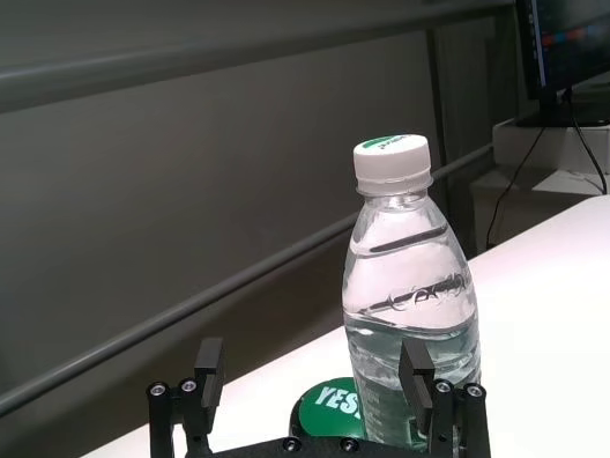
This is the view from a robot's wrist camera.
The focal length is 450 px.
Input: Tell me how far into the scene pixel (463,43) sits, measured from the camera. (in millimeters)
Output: Roughly 1331 mm from the viewpoint.
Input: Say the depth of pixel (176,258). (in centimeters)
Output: 82.0 cm.
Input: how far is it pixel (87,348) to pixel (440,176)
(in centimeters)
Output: About 79.4 cm.
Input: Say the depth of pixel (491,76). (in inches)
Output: Looks like 46.7 in.
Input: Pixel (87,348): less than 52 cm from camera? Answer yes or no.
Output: no
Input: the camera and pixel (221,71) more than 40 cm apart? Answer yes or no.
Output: yes
